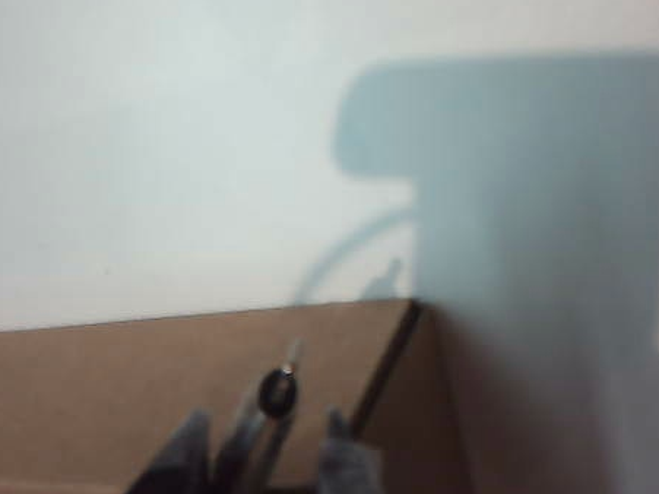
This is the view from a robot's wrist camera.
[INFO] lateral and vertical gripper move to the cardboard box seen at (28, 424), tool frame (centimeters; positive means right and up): [-5.9, -4.3]
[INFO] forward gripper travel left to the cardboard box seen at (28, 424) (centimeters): 3.8
